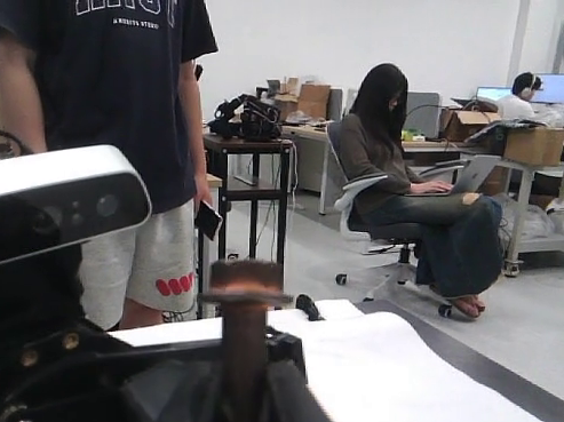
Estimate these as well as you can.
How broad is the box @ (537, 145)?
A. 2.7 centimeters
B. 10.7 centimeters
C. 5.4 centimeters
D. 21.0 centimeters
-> D
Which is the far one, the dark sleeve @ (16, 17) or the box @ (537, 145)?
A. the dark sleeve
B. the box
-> B
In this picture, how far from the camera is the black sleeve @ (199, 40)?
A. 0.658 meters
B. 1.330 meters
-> B
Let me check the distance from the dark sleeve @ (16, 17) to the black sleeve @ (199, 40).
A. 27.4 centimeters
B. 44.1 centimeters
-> B
